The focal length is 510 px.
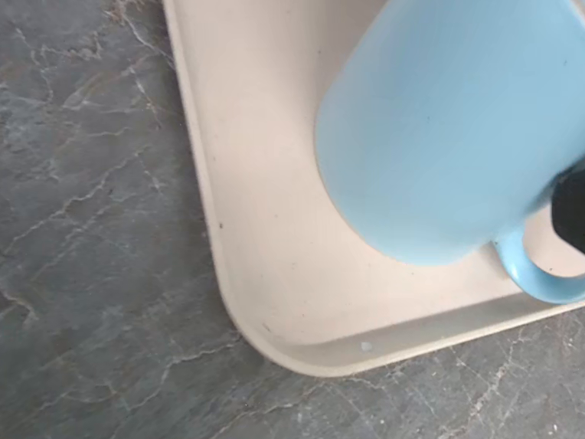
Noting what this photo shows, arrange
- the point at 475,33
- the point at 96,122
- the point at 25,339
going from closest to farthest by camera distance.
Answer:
the point at 475,33 < the point at 25,339 < the point at 96,122

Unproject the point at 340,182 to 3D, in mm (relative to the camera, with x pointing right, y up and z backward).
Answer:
(18, 11, -181)

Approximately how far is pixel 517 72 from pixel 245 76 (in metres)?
0.103

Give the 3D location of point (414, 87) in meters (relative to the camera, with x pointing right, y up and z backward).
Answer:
(0.034, 0.033, -0.140)

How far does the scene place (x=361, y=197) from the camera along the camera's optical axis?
0.577 feet

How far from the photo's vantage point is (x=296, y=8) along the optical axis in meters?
0.211

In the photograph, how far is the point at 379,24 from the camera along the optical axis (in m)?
0.155

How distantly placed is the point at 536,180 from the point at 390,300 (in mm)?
69

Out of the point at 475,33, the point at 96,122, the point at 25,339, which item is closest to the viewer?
the point at 475,33

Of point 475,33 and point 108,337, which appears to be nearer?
point 475,33

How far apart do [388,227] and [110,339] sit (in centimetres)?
9.0

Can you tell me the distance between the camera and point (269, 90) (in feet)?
0.641

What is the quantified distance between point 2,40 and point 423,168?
0.128 metres

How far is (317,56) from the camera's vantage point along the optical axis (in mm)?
207

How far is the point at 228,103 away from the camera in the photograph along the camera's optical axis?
0.620 feet

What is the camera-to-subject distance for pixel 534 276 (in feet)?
0.557

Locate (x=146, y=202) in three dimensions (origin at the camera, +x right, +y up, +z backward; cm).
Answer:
(-4.2, 0.4, -17.4)

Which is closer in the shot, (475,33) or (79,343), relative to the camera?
(475,33)

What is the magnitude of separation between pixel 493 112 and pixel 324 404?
10.1cm

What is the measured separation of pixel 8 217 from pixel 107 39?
0.062 meters

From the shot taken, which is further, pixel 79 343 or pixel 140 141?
pixel 140 141

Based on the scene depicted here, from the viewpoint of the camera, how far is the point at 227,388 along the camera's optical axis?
16.2 cm

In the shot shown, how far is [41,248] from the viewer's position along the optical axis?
162 millimetres
